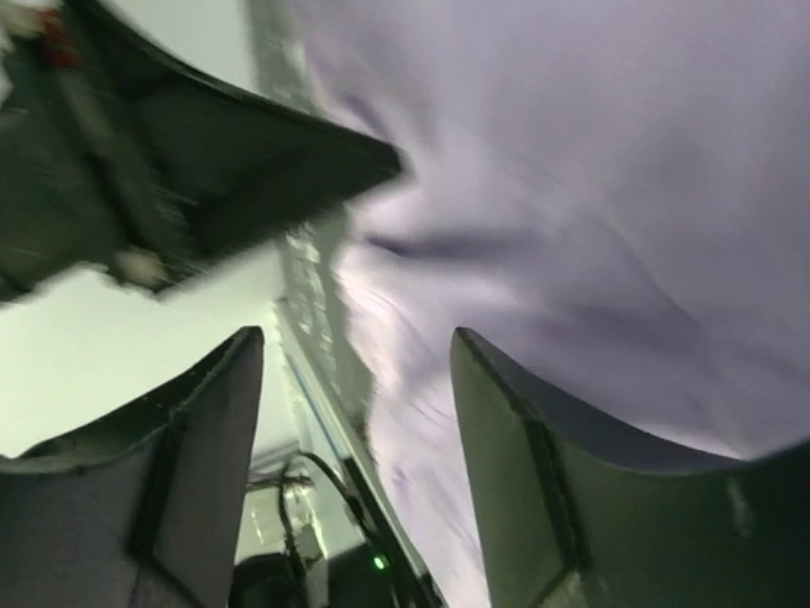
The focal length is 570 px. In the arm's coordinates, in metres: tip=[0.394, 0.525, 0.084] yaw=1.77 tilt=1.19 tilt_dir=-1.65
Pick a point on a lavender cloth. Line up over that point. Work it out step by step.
Lavender cloth: at (592, 78)
Spot straight below the gripper: (553, 279)
Offset right in the image ≈ 0.001 m
Offset up in the image ≈ 0.060 m
Image right, in the arm's axes = (cos(yaw), sin(yaw)) = (cos(1.77), sin(1.77)) = (-0.198, 0.980)
Image up, in the arm's axes = (-sin(yaw), cos(yaw)) = (-0.980, -0.198)
Move = offset right × image right + offset up × image up = 0.001 × (-0.198, 0.980) + 0.060 × (-0.980, -0.198) = (-0.059, -0.011) m
Goal = tip + move = (0.394, 0.525) + (-0.059, -0.011) = (0.335, 0.514) m
Distance to move = √((-0.059)² + (-0.011)²) = 0.060 m
Already lined up (within 0.02 m)? 0.060 ≥ 0.02, so no
